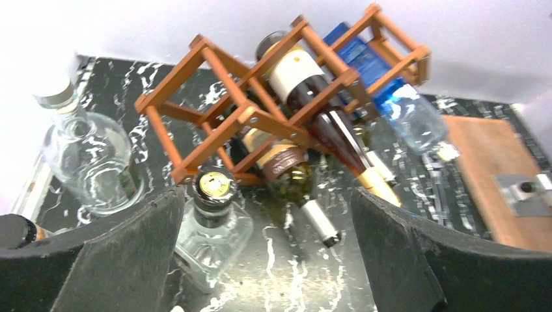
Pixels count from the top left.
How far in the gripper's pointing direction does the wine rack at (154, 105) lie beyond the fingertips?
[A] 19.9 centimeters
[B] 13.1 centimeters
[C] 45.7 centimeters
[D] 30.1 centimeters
A
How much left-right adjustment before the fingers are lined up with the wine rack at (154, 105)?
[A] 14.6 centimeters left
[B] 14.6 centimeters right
A
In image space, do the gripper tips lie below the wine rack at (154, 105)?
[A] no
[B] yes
B
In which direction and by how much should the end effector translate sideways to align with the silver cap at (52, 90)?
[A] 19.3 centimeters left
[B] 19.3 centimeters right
A
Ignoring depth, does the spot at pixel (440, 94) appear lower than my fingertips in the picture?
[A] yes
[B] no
B
